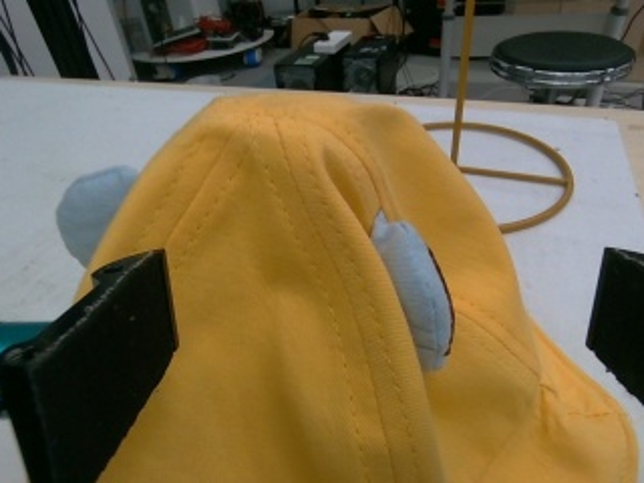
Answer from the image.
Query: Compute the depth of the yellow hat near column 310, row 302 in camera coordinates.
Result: 105 millimeters, roughly.
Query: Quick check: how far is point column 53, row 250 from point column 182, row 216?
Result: About 231 millimeters.
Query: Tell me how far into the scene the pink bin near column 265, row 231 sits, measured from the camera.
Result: I don't see the pink bin anywhere in the frame.
